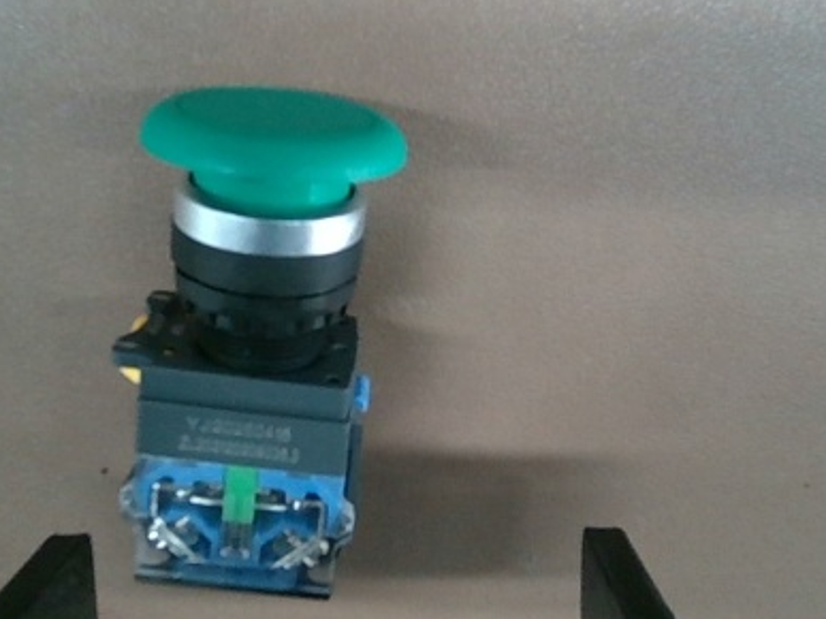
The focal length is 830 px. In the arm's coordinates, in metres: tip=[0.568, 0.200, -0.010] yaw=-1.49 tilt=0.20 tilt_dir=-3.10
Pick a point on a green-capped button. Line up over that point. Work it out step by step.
Green-capped button: at (267, 152)
Going straight down, the gripper lands at: (343, 548)
Error right in the picture ≈ -0.005 m
Error up in the picture ≈ 0.085 m
Picture right, in the arm's axes = (cos(yaw), sin(yaw)) = (cos(-1.49), sin(-1.49)) = (0.081, -0.997)
Picture up, in the arm's axes = (-sin(yaw), cos(yaw)) = (0.997, 0.081)
Move = error right × picture right + error up × picture up = -0.005 × (0.081, -0.997) + 0.085 × (0.997, 0.081) = (0.084, 0.012) m
Target = tip + move = (0.568, 0.200) + (0.084, 0.012) = (0.652, 0.212) m
Length of the move = √(0.084² + 0.012²) = 0.085 m
Lined up already (within 0.02 m)? 0.085 ≥ 0.02, so no
